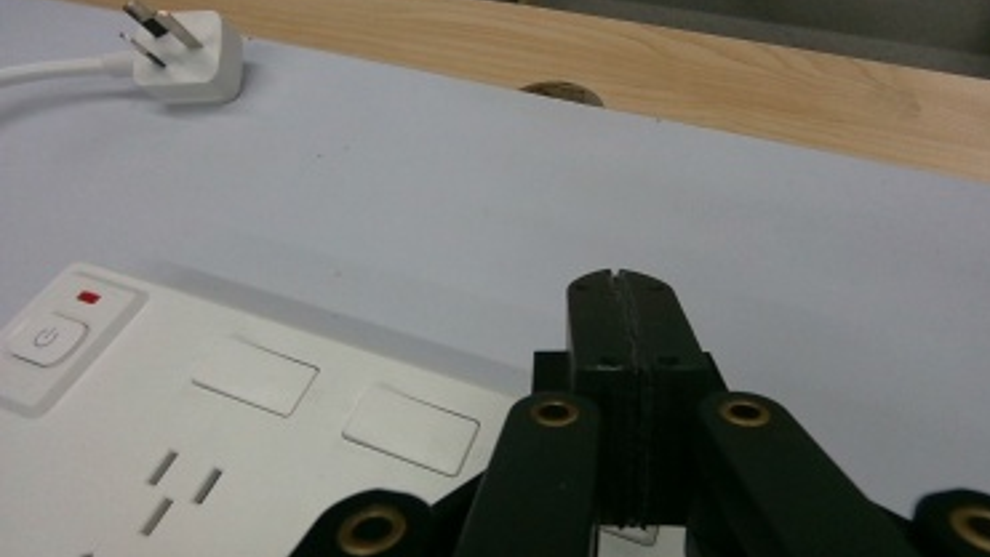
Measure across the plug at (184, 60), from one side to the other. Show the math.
Actual size ~ 3.7 cm
Edges: (184, 11), (184, 102)
Size in pixels = 102 - 11 = 91 px
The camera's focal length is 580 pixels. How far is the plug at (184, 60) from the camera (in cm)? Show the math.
Depth = focal length * actual size / size in pixels = 580 * 3.7 / 91 = 23.6 cm
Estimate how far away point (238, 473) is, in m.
0.13
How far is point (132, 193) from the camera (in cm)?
21.7
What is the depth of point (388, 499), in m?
0.06
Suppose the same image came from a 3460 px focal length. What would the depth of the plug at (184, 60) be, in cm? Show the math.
Depth = focal length * actual size / size in pixels = 3460 * 3.7 / 91 = 140.7 cm
